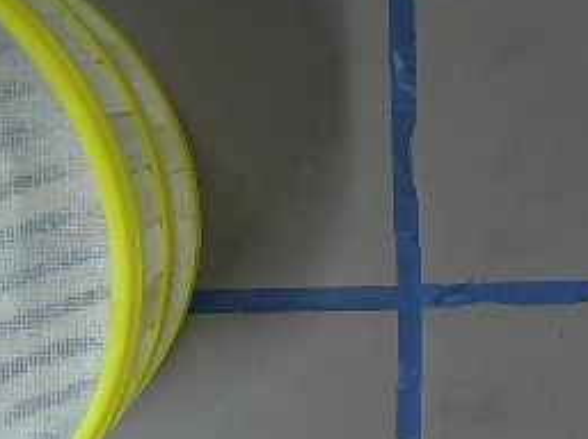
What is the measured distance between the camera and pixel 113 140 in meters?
0.314

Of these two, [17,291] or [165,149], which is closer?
[17,291]

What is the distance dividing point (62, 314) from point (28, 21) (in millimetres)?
94

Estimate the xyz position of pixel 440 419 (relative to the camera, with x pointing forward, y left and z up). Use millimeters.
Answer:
(430, -60, -82)

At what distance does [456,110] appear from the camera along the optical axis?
0.415 metres

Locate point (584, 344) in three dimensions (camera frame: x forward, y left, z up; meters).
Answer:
(0.422, -0.118, -0.050)

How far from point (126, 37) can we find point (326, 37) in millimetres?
76

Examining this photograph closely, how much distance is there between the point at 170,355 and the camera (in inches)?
17.08

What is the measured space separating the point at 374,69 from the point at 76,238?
0.139m

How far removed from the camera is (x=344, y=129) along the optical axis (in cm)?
41.9

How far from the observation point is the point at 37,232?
34.2 cm

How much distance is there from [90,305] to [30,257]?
0.024 meters

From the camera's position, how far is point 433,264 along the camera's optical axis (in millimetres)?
422

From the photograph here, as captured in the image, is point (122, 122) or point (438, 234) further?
point (438, 234)

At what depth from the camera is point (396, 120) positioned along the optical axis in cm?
41.7

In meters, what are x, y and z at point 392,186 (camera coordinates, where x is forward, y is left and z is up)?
(0.420, -0.039, 0.013)

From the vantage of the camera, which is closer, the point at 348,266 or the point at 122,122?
the point at 122,122

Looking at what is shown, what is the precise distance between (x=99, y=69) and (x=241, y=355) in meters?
0.141

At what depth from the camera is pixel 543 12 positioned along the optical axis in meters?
0.409

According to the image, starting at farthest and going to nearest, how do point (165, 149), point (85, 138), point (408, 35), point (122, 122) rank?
point (408, 35), point (165, 149), point (122, 122), point (85, 138)

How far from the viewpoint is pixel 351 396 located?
43.1 centimetres

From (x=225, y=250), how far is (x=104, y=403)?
0.400ft

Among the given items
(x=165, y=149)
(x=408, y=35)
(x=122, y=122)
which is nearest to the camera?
(x=122, y=122)
